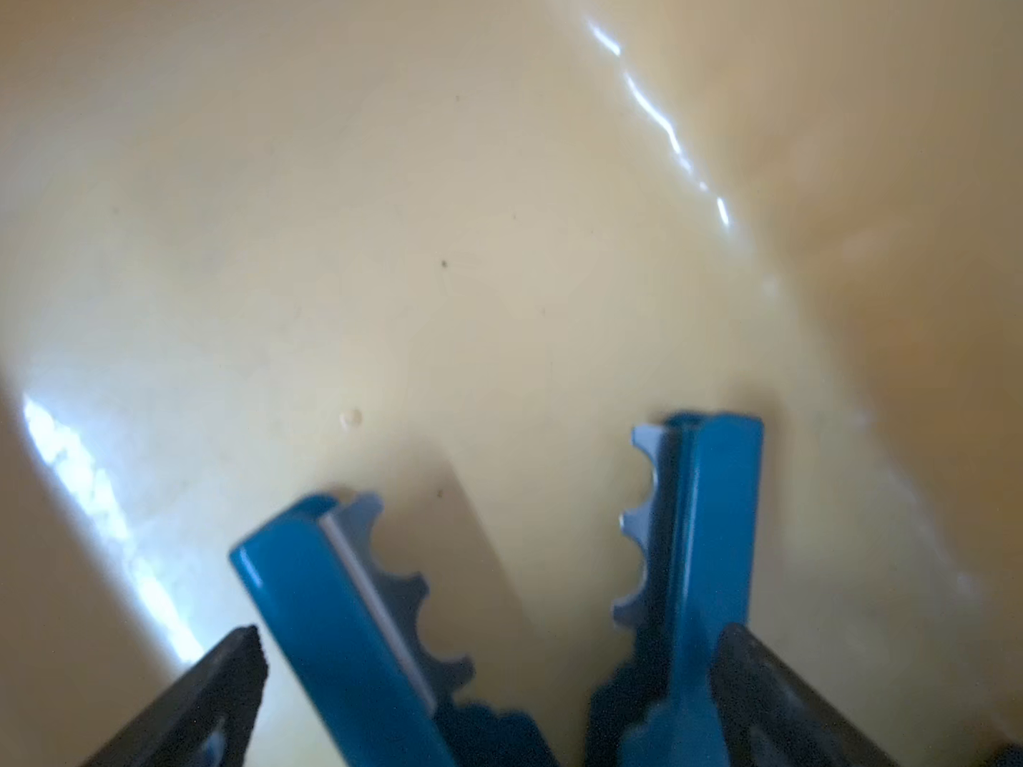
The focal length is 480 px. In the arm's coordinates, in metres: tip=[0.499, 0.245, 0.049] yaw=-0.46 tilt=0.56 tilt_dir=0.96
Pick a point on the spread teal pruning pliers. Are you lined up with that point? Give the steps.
Spread teal pruning pliers: pixel (348, 622)
Going straight down, the gripper lands at: (482, 604)
Offset right in the picture ≈ -0.026 m
Offset up in the picture ≈ 0.008 m (measured parallel to the ground, though from here the point appears below the landing spot)
Picture right, in the arm's axes = (cos(yaw), sin(yaw)) = (cos(-0.46), sin(-0.46)) = (0.896, -0.444)
Picture up, in the arm's axes = (-sin(yaw), cos(yaw)) = (0.444, 0.896)
Move = offset right × picture right + offset up × picture up = -0.026 × (0.896, -0.444) + 0.008 × (0.444, 0.896) = (-0.020, 0.019) m
New position = tip + move = (0.499, 0.245) + (-0.020, 0.019) = (0.479, 0.264) m
Length of the move = √((-0.020)² + 0.019²) = 0.028 m
Lined up (within 0.02 m)? 0.028 ≥ 0.02, so no
